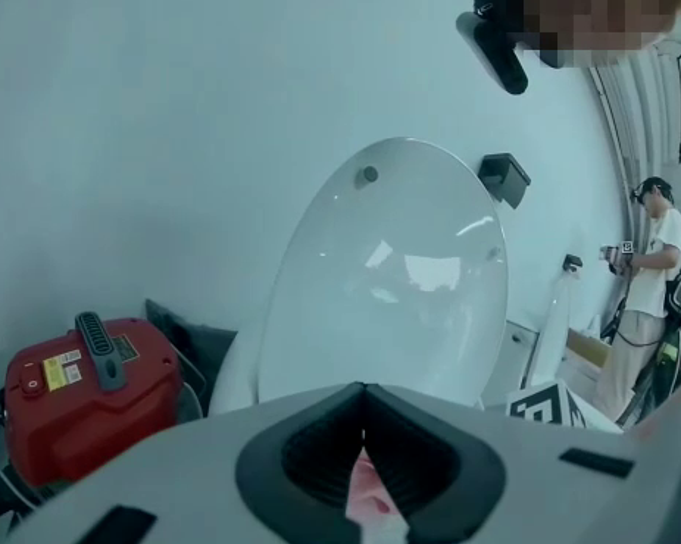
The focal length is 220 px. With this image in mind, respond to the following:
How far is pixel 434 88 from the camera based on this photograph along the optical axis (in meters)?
0.515

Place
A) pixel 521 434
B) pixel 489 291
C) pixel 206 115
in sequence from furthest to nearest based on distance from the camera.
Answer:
pixel 206 115 → pixel 489 291 → pixel 521 434

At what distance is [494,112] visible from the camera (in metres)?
0.603

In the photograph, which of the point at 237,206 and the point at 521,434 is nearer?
the point at 521,434

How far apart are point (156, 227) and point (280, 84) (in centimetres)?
41.7

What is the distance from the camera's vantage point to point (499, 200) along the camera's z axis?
689mm

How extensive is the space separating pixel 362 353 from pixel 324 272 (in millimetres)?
97

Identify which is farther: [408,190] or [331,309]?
[408,190]

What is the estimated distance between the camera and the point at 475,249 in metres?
0.291

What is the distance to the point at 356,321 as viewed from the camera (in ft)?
0.705

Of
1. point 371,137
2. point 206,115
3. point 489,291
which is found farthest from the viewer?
point 371,137

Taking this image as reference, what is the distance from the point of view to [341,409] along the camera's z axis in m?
0.081

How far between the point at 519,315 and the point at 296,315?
2.744 feet

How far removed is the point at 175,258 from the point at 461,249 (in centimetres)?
56.2

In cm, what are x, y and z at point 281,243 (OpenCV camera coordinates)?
(-13.7, -6.7, 51.3)

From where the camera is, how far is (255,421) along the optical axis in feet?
0.222

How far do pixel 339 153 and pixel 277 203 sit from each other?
0.189m

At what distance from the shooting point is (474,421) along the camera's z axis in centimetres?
6.0

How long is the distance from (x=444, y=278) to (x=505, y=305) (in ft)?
0.506

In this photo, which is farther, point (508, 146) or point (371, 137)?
point (508, 146)

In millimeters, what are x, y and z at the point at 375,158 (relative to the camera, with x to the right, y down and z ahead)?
(33, -113, 204)

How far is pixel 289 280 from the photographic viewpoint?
174mm

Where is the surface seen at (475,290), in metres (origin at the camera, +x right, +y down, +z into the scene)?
(0.204, 0.027, 0.300)
